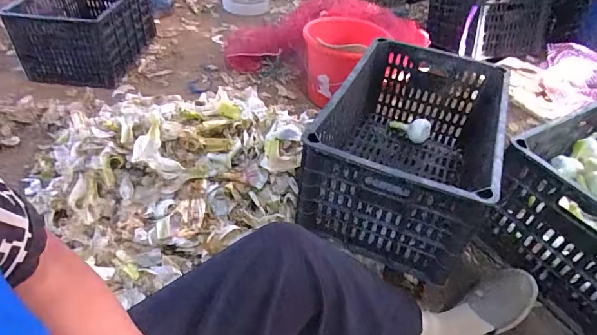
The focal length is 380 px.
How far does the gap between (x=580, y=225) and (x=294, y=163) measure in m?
0.497

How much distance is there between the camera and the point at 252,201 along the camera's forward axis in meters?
0.779

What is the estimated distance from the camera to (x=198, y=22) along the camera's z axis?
176.5cm

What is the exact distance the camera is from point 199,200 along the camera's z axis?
72.7 cm

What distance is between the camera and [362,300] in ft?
1.655

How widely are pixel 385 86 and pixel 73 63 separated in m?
1.046

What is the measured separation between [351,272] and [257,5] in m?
1.670

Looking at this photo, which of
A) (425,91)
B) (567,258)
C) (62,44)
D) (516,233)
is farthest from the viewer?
(62,44)

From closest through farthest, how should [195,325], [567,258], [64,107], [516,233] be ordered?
1. [195,325]
2. [567,258]
3. [516,233]
4. [64,107]

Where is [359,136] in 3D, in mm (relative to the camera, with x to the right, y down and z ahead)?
(150, -77, 942)

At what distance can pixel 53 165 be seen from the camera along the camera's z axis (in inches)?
36.12

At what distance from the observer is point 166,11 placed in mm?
1672

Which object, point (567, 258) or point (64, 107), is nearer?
point (567, 258)

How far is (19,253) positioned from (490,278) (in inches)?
26.38

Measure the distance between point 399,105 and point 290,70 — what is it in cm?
56.2

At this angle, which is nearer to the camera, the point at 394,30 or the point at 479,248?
the point at 479,248

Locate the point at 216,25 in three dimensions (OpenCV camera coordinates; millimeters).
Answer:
(-362, -631, 1695)

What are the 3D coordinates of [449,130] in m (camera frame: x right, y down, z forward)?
(0.367, -0.090, 0.932)

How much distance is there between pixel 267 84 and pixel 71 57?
65.4 cm

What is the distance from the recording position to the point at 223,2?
6.270 feet

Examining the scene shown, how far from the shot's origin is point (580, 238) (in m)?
0.588

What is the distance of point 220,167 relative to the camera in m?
0.782

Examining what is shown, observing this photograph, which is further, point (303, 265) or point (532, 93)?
point (532, 93)
